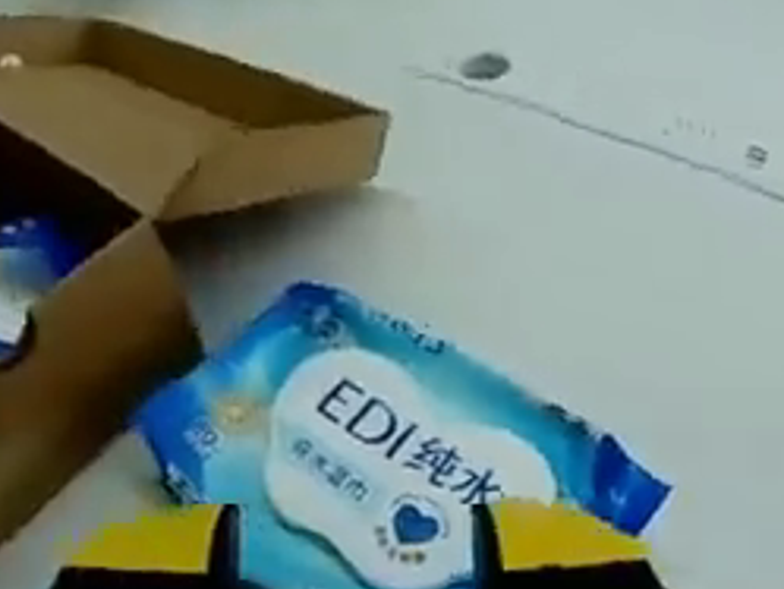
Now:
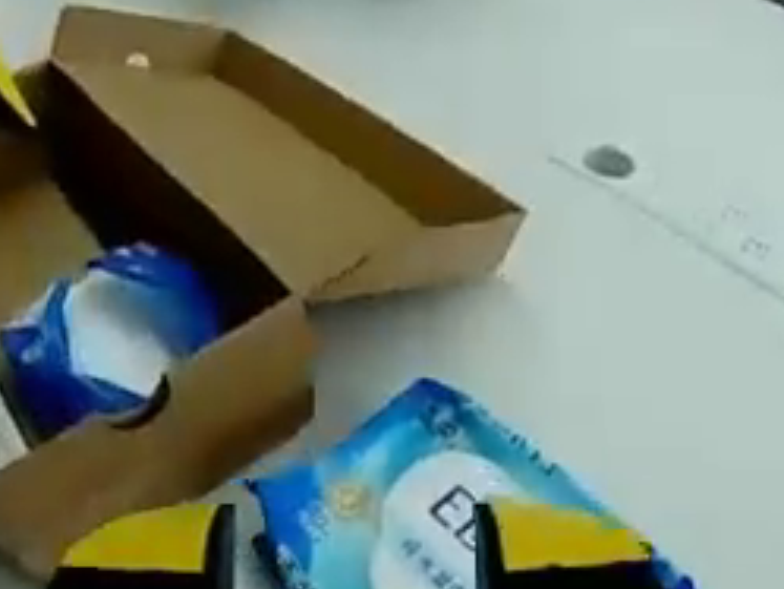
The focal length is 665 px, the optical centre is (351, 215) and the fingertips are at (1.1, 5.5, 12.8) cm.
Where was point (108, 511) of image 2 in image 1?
[8, 465]
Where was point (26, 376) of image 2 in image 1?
out of view
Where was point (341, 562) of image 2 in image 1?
[235, 475]
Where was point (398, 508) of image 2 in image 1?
[286, 412]
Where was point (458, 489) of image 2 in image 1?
[344, 383]
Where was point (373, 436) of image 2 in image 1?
[250, 345]
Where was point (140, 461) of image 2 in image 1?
[23, 405]
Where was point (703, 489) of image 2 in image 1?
[617, 351]
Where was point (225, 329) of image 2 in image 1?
[81, 261]
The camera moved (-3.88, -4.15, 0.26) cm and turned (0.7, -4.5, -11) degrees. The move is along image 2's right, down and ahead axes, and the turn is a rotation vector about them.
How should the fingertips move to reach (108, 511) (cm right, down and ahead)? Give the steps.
Same point in image 1: (8, 465)
Lens distortion: too large to triangulate
Depth by eye: about 23.7 cm
Right of the camera: about -9.8 cm
Down from the camera: about 12.0 cm
Offset = (right, down, depth) - fingertips = (-9.8, 12.0, 23.7) - (1.1, 5.5, 12.8) = (-10.9, 6.5, 10.9) cm
Would closing now pinch that exact spot? no
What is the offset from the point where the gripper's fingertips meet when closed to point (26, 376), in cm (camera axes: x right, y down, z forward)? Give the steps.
Same point in image 1: out of view, so can't triangulate
Depth by eye: about 27.9 cm
Right of the camera: about -15.3 cm
Down from the camera: about 7.5 cm
Offset = (right, down, depth) - fingertips = (-15.3, 7.5, 27.9) - (1.1, 5.5, 12.8) = (-16.4, 2.0, 15.1) cm
Would closing now pinch that exact spot? no
